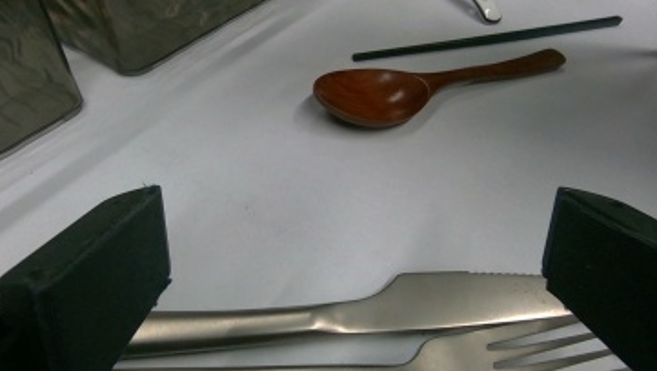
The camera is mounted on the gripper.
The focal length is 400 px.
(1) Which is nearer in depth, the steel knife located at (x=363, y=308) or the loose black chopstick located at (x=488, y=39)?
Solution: the steel knife
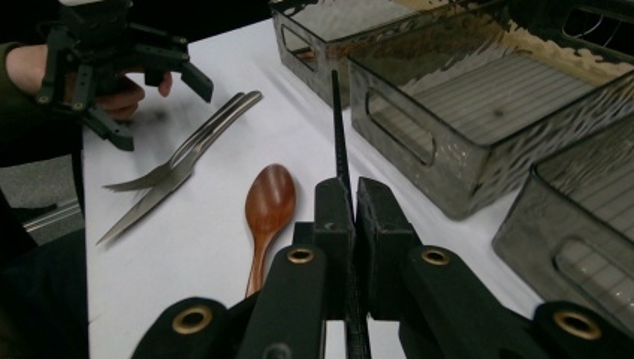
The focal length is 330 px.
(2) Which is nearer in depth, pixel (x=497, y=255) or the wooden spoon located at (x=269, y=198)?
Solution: pixel (x=497, y=255)
